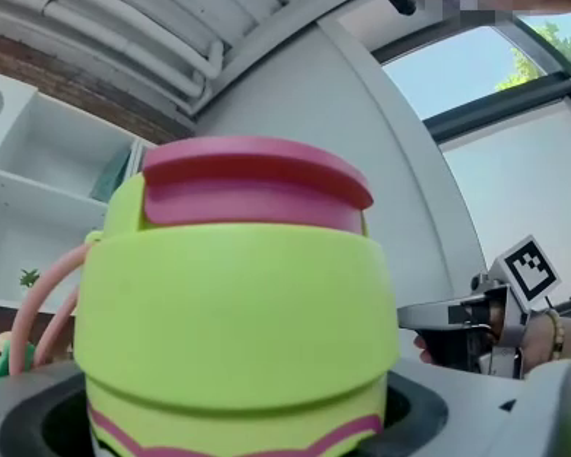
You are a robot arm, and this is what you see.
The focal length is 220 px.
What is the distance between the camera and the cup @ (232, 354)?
The camera sees the cup @ (232, 354) at a depth of 4.3 centimetres.

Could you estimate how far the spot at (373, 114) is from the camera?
The depth of the spot at (373, 114) is 77.5 centimetres.

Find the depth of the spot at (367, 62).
The depth of the spot at (367, 62) is 83.2 centimetres.

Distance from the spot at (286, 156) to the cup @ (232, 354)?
The vector from the cup @ (232, 354) to the spot at (286, 156) has a length of 5.1 centimetres.

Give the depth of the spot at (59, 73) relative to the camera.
The spot at (59, 73) has a depth from the camera of 65.6 centimetres.

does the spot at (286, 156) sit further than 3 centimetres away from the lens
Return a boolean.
true

